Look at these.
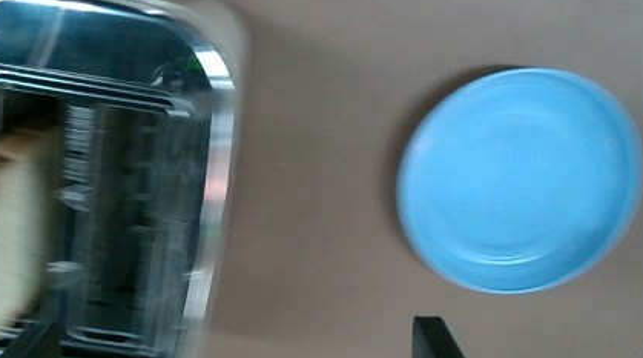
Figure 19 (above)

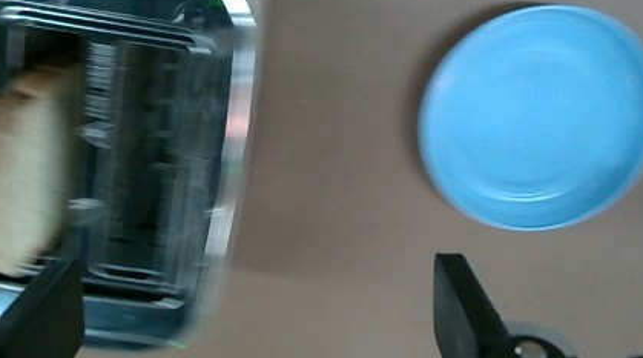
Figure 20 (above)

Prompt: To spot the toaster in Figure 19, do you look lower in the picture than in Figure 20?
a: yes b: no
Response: a: yes

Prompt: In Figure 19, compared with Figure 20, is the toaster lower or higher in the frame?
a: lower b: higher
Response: a: lower

